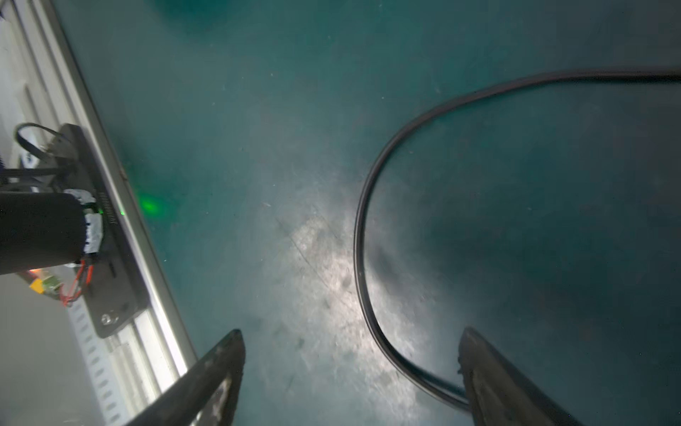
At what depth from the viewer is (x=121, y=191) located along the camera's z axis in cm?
23.9

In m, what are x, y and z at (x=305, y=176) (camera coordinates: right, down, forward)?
(-0.032, -0.021, 0.176)

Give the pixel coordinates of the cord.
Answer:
[359,240]

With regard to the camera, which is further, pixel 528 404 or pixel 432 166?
pixel 432 166

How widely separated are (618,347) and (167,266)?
32.2 centimetres

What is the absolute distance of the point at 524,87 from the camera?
0.432ft

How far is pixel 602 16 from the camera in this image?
0.120 meters

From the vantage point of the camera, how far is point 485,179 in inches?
5.42

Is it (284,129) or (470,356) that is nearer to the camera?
(470,356)

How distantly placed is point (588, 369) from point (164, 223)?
12.69 inches

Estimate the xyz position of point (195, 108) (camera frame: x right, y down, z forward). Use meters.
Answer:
(-0.137, -0.083, 0.213)

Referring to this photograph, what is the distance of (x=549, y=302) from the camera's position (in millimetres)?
128

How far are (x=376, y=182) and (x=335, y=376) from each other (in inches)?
5.11

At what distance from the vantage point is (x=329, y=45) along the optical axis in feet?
0.558

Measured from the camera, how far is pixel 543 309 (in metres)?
0.128

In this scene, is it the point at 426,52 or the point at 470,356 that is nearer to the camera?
the point at 470,356

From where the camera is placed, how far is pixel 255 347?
191mm

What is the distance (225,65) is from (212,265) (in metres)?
0.159
